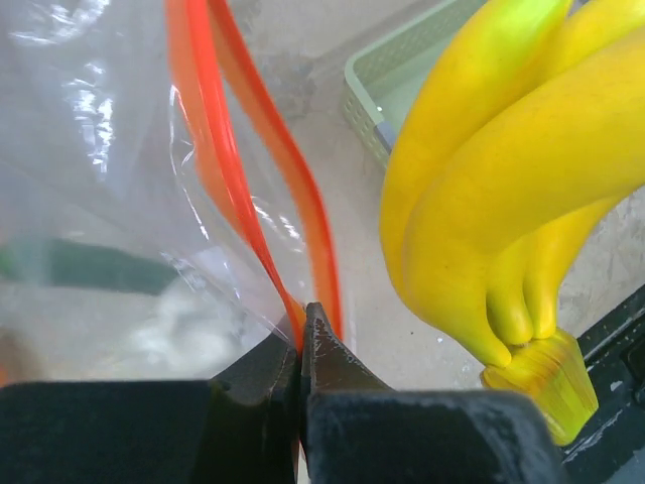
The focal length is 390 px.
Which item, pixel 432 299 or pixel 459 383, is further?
pixel 459 383

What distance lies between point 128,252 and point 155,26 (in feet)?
0.68

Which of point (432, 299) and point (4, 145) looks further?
point (4, 145)

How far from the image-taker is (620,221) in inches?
19.21

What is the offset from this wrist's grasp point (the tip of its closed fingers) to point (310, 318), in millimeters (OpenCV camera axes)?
(3, -2, -24)

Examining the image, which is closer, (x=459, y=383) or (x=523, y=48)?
(x=523, y=48)

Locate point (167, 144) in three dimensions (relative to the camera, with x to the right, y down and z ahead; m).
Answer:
(-0.133, -0.084, 0.324)

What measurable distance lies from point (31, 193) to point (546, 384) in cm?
36.7

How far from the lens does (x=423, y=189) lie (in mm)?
138

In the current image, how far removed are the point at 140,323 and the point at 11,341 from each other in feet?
0.29

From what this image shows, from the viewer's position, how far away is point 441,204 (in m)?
0.12

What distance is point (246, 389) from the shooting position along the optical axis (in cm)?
7.1

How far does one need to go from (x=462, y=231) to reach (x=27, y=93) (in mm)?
356

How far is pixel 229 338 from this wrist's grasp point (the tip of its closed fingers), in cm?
20.1

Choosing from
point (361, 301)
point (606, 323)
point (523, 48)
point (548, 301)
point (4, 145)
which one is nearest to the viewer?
point (523, 48)

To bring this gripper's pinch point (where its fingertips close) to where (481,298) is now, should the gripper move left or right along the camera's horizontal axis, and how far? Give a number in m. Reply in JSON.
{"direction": "right", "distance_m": 0.069}

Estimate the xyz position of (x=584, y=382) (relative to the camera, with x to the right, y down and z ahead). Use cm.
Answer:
(11.5, 6.1, 17.3)

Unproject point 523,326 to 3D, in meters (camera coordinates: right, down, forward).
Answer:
(0.088, 0.036, 0.175)

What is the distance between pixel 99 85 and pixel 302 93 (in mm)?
195

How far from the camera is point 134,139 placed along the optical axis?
0.32 metres

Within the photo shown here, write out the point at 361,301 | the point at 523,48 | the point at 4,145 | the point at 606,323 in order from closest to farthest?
the point at 523,48 → the point at 4,145 → the point at 361,301 → the point at 606,323

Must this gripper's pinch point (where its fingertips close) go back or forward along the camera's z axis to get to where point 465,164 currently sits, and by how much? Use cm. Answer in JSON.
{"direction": "back", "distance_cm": 3.5}

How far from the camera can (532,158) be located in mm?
97

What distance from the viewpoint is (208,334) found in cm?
32.5

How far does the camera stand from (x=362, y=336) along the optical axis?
413 mm

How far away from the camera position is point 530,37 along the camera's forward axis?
102 mm

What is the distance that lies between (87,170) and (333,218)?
22.9 centimetres
